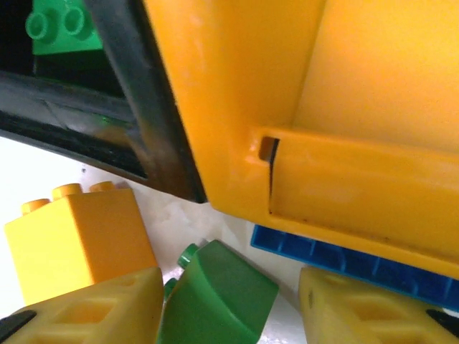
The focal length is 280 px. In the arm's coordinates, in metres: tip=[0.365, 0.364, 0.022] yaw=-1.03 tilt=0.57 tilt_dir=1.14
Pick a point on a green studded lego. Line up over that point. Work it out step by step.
Green studded lego: pixel (220, 300)
Where the gripper would land: (231, 281)
Gap right in the image ≈ 0.003 m
Gap up in the image ≈ 0.002 m
Image right, in the arm's axes = (cos(yaw), sin(yaw)) = (cos(-1.03), sin(-1.03)) = (0.515, -0.857)
Image up, in the arm's axes = (-sin(yaw), cos(yaw)) = (0.857, 0.515)
Move = gap right × image right + gap up × image up = 0.003 × (0.515, -0.857) + 0.002 × (0.857, 0.515) = (0.003, -0.002) m
Target = tip + move = (0.365, 0.364) + (0.003, -0.002) = (0.368, 0.362) m
Distance to move = √(0.003² + (-0.002)²) = 0.004 m
Lined up before moving (within 0.02 m)? 0.004 < 0.02, so yes
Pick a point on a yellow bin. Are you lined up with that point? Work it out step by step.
Yellow bin: pixel (302, 150)
Where the gripper would land: (231, 281)
Gap right in the image ≈ 0.027 m
Gap up in the image ≈ 0.039 m
Image right, in the arm's axes = (cos(yaw), sin(yaw)) = (cos(-1.03), sin(-1.03)) = (0.515, -0.857)
Image up, in the arm's axes = (-sin(yaw), cos(yaw)) = (0.857, 0.515)
Move = gap right × image right + gap up × image up = 0.027 × (0.515, -0.857) + 0.039 × (0.857, 0.515) = (0.047, -0.003) m
Target = tip + move = (0.365, 0.364) + (0.047, -0.003) = (0.412, 0.361) m
Distance to move = √(0.047² + (-0.003)²) = 0.047 m
Lined up (within 0.02 m)? 0.047 ≥ 0.02, so no
